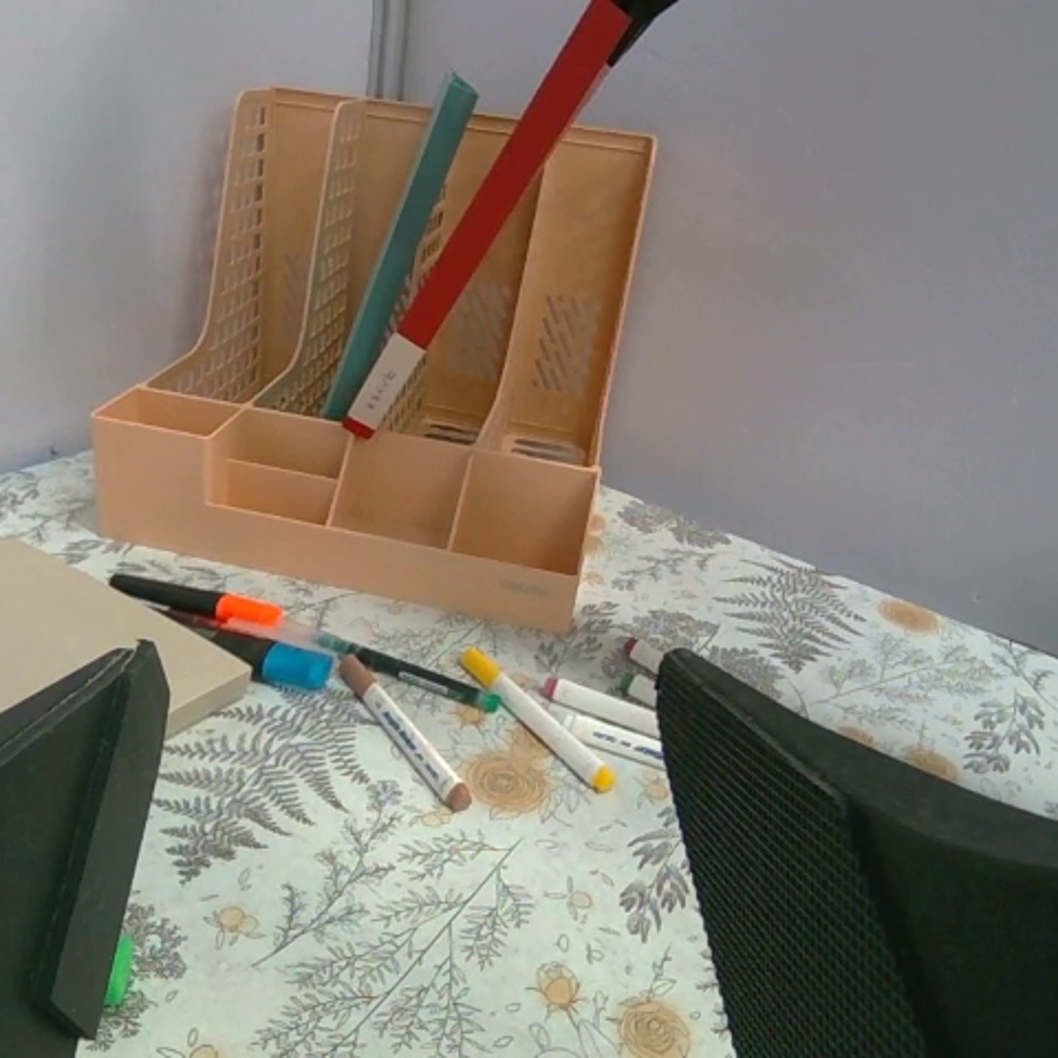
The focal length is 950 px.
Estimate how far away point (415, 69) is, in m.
0.879
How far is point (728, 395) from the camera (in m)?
0.802
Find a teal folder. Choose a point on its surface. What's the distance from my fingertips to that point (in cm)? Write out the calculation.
Where the fingertips would meet: pixel (404, 658), depth ~ 14.9 cm
Teal folder: pixel (457, 98), depth ~ 55.9 cm
Ahead = object depth - fingertip depth = 55.9 - 14.9 = 41.0 cm
Right of the fingertips ~ 2.5 cm
Down from the fingertips ~ -28.0 cm
Total distance = sqrt(ahead**2 + right**2 + down**2) = sqrt(41.0**2 + 2.5**2 + (-28.0)**2) = 49.7 cm
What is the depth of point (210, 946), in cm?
37.3
